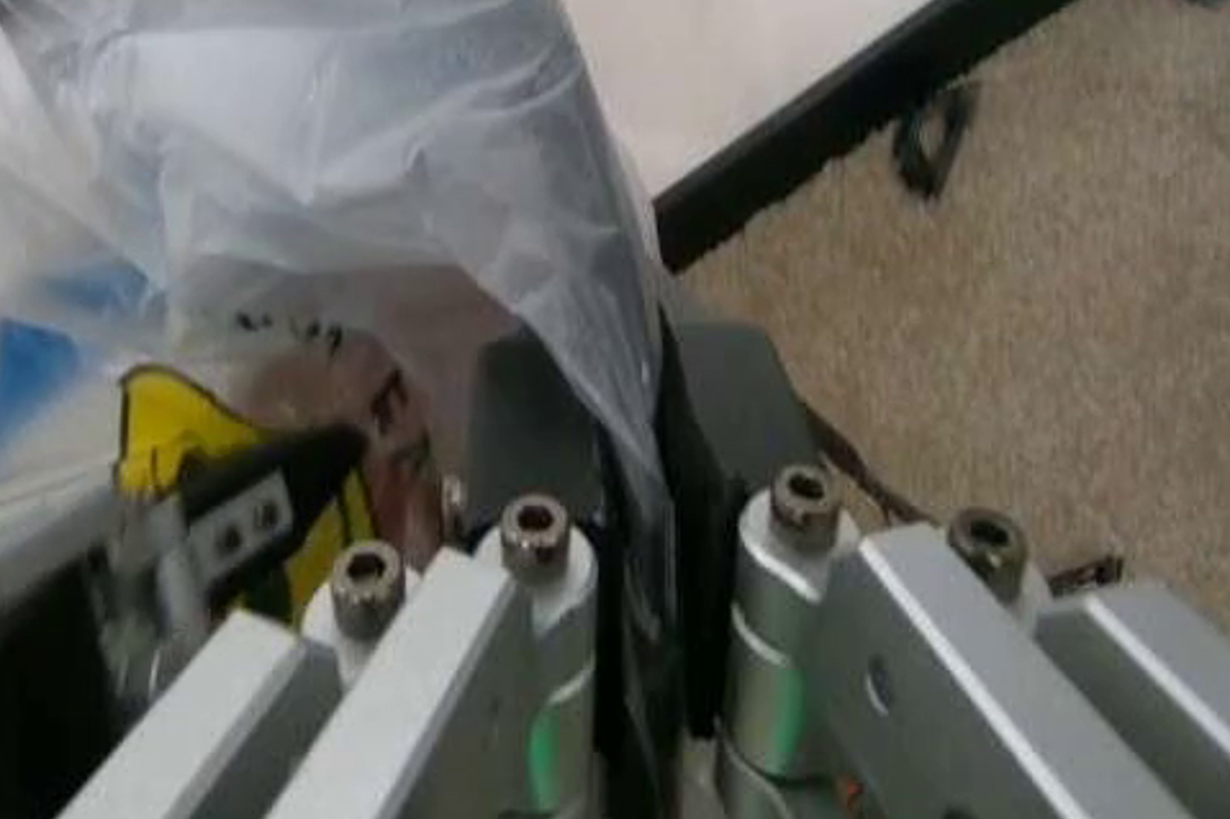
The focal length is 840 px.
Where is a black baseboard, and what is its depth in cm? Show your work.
Position in the image: (905, 44)
Edge pixels: (896, 26), (940, 86)
Size in the image = sqrt((940 - 896)^2 + (86 - 26)^2) = 74 px
Actual size ≈ 4.6 cm
Distance = focal length * actual size / size in the image = 840 * 4.6 / 74 = 52.2 cm
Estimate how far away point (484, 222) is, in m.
0.114
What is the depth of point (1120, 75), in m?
0.489
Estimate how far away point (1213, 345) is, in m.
0.396
